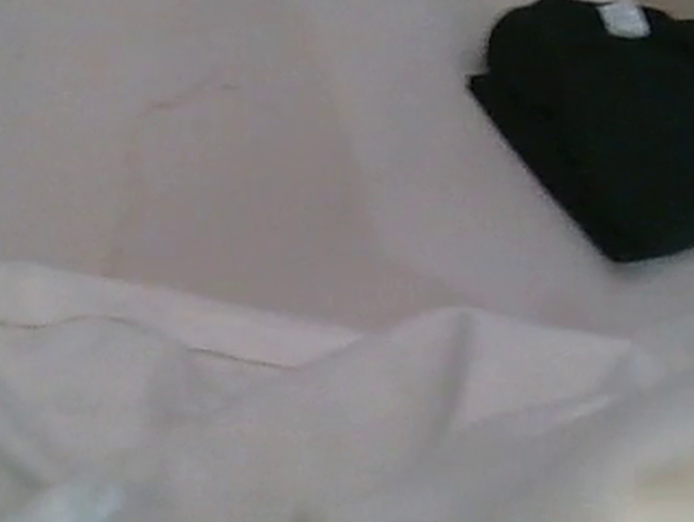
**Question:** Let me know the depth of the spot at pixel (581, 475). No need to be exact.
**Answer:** approx. 8 centimetres

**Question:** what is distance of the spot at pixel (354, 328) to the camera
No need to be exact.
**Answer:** approx. 38 centimetres

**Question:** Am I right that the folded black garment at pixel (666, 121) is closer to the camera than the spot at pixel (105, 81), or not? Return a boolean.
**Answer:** false

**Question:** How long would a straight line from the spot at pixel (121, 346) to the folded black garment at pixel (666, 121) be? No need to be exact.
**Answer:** approx. 35 centimetres

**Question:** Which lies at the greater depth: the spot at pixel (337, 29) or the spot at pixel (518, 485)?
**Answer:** the spot at pixel (337, 29)

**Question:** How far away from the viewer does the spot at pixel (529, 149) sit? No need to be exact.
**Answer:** approx. 50 centimetres

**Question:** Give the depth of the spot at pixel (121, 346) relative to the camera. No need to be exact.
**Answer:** approx. 31 centimetres

